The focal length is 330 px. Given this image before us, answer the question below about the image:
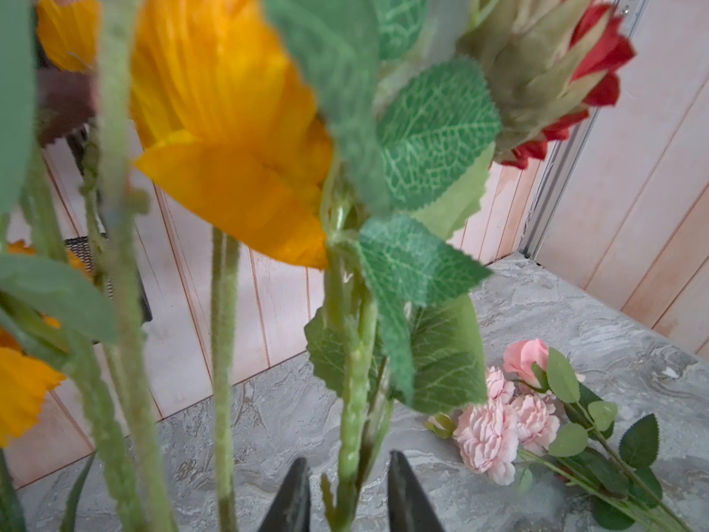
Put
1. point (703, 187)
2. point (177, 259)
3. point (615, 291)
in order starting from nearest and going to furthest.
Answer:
point (177, 259) → point (703, 187) → point (615, 291)

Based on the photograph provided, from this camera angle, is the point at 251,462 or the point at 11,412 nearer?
the point at 11,412

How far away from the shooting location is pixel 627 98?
0.560 m

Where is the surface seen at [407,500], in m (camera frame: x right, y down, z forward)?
(0.012, 0.049, 0.073)

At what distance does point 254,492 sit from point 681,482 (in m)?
0.475

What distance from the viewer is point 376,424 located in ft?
0.304

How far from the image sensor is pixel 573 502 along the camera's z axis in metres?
0.351

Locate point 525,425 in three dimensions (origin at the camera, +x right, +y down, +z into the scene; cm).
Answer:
(18.1, 15.9, 35.1)

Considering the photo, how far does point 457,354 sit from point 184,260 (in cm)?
29.1

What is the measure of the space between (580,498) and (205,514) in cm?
39.4

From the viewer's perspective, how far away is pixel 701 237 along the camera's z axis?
53.6cm

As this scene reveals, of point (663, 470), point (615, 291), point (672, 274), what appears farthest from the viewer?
point (615, 291)

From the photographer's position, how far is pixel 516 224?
697mm

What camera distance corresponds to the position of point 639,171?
0.574 metres

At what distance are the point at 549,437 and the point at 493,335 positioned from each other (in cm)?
19.2

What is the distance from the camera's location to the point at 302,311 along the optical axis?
44.7 centimetres

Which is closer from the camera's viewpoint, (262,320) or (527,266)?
(262,320)

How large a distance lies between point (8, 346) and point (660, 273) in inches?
31.57

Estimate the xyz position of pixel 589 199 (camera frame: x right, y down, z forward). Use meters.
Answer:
(0.445, -0.118, 0.643)

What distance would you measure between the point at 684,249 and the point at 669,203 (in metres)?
0.076

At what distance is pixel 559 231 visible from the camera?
0.701 meters

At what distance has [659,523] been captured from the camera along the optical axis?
0.320 metres

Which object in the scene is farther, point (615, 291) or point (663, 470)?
point (615, 291)
